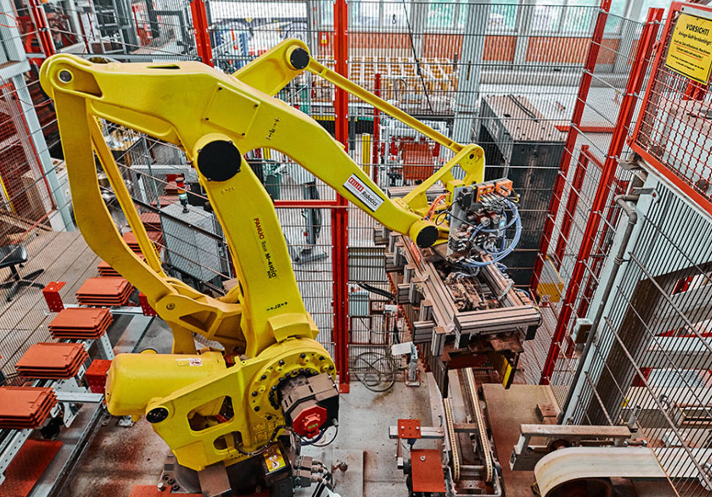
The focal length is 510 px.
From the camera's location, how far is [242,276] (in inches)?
128

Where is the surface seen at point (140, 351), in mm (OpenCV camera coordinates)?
(-2460, 1174, 5851)

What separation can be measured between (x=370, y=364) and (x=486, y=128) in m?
3.07

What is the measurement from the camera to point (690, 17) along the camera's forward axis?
2674 millimetres

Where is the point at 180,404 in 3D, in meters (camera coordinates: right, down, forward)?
(-1.12, 0.99, 3.24)

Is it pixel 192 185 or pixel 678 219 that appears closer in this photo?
pixel 678 219

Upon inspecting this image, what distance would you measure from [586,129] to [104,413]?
5365 mm

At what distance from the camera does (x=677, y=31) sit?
2789mm

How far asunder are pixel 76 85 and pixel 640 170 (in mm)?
3279

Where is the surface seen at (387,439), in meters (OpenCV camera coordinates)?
(0.30, 1.86, 4.93)

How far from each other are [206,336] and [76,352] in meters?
1.41

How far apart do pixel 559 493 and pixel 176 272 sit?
442 centimetres

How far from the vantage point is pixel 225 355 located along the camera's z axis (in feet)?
13.5

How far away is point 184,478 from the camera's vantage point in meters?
3.74

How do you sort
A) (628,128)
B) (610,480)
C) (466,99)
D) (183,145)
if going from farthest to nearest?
(466,99)
(628,128)
(610,480)
(183,145)

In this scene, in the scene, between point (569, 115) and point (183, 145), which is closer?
point (183, 145)

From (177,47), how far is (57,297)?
18.8 ft

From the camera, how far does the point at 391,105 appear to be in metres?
3.93

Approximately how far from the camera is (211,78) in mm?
2693

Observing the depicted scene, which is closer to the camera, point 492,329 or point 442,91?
point 492,329

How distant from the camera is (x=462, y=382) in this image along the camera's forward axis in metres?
4.77

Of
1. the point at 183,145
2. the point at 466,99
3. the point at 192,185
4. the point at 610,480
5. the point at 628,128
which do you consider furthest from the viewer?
the point at 192,185

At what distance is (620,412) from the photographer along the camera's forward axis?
3.49 meters
